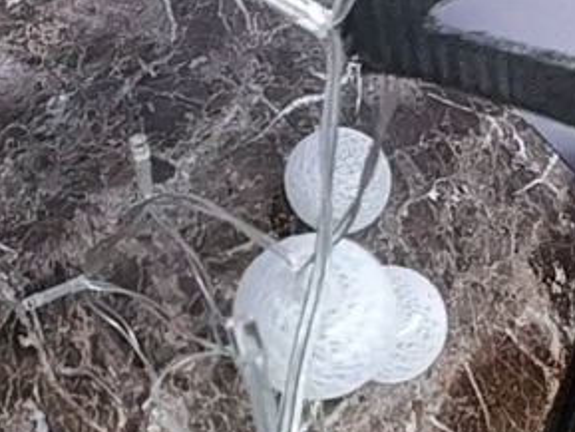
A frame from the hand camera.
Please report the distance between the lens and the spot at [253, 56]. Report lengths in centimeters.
38.5 centimeters
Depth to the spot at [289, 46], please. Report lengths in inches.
16.0 inches
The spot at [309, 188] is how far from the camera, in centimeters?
32.1 centimeters
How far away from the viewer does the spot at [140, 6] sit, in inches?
14.2 inches
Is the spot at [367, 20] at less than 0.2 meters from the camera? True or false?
True
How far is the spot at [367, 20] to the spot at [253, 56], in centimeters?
27.2 centimeters
